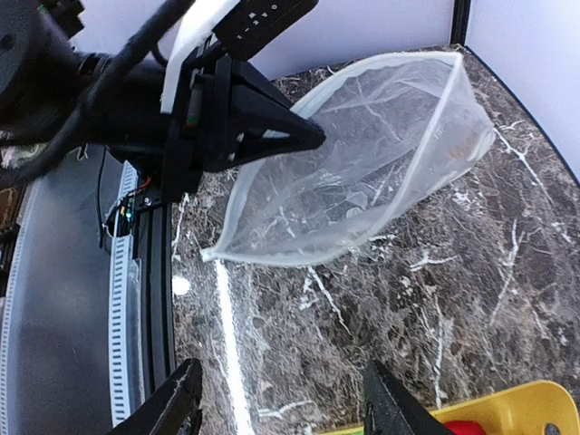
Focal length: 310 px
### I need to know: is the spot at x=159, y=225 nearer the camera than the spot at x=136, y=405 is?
No.

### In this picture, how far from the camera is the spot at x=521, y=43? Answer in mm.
That's 421 millimeters.

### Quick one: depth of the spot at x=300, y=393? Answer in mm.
339 millimeters from the camera.

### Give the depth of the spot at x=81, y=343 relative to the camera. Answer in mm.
Roughly 429 millimeters from the viewpoint.

